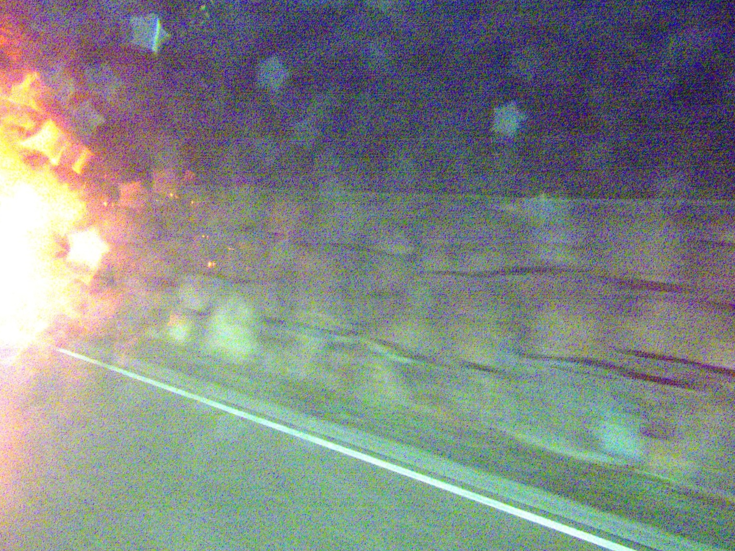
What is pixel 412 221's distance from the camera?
5.99 m

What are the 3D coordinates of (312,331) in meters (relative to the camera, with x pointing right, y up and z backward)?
(-0.73, -0.71, -6.36)

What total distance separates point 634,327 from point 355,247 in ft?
10.7

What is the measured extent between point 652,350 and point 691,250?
97cm

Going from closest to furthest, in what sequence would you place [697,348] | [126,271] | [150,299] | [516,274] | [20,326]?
[697,348] < [516,274] < [20,326] < [150,299] < [126,271]

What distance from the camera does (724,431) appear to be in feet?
13.7

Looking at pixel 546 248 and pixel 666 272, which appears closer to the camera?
pixel 666 272

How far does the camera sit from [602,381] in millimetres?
4658

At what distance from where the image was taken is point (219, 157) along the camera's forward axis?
41.9 feet

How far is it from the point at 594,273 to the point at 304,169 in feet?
26.8

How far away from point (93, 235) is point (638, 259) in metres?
8.80

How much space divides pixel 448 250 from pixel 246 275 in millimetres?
2988

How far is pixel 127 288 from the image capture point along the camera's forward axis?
824cm

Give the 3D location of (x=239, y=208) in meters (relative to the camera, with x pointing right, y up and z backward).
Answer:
(-1.95, 0.99, -7.35)

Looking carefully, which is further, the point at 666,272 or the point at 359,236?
the point at 359,236

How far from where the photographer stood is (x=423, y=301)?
5.69 m

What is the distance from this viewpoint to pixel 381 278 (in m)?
6.11

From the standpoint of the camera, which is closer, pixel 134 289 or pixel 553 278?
pixel 553 278

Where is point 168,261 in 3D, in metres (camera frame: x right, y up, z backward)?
(-3.23, 0.22, -7.78)

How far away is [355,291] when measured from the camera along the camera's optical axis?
6.17 metres

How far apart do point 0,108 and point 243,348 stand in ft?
54.0

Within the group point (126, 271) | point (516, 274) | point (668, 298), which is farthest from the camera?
point (126, 271)

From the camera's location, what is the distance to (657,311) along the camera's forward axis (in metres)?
4.65
